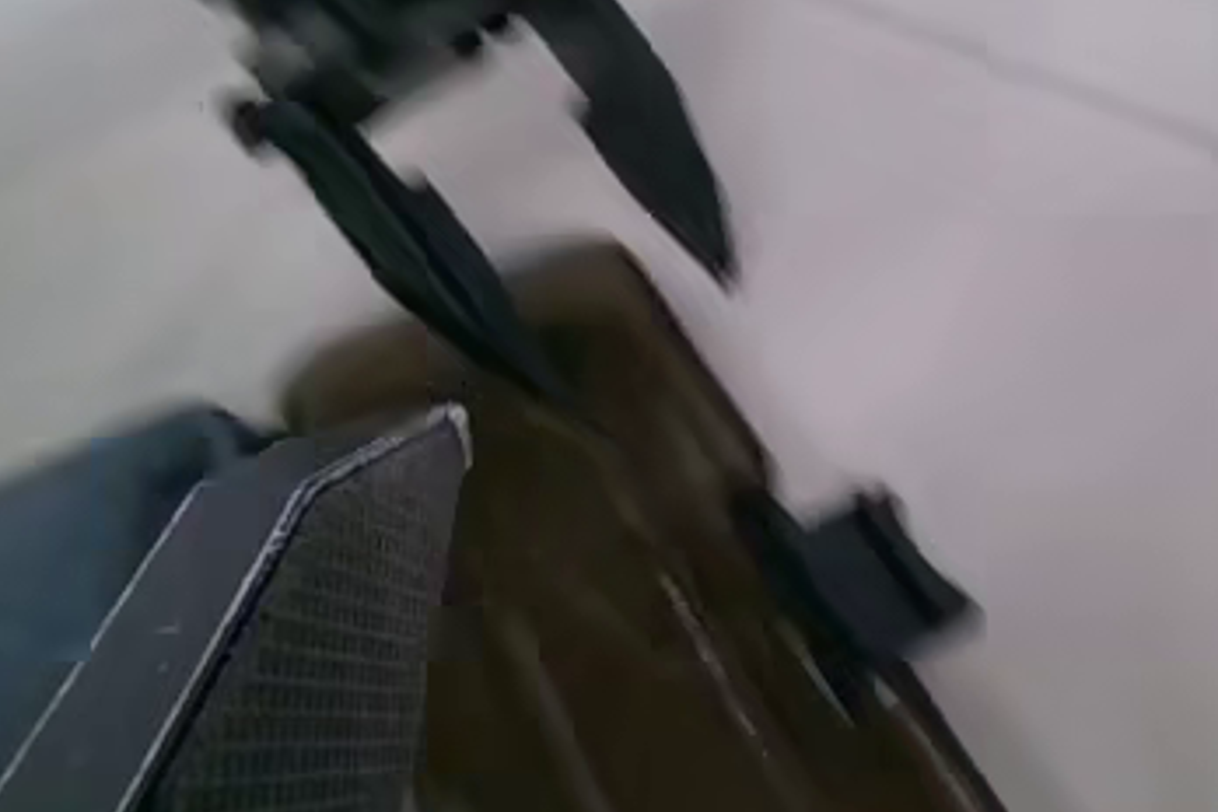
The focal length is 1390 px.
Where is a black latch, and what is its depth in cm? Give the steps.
Location: (852, 575)
Edge pixels: (789, 613), (904, 527)
Size in the image = √((904 − 789)² + (613 − 527)²) = 144 px
Real size ≈ 2.6 cm
Depth = focal length × real size ÷ size in the image = 1390 × 2.6 ÷ 144 = 25.1 cm
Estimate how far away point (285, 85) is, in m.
0.267
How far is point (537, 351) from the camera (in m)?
0.281
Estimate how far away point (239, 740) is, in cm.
6.5
